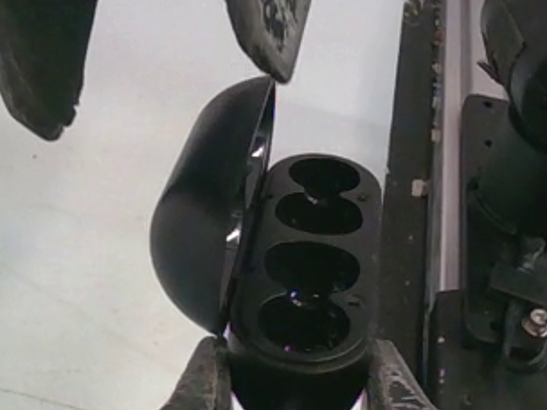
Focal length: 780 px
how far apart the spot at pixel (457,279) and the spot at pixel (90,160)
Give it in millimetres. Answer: ~206 millimetres
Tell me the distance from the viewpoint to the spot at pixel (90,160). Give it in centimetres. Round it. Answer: ~43 centimetres
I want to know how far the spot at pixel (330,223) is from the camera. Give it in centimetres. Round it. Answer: ~14 centimetres
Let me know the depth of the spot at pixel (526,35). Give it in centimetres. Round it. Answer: ~34 centimetres
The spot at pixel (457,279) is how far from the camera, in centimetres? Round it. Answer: ~39 centimetres
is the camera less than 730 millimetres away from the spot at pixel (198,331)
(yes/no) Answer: Yes
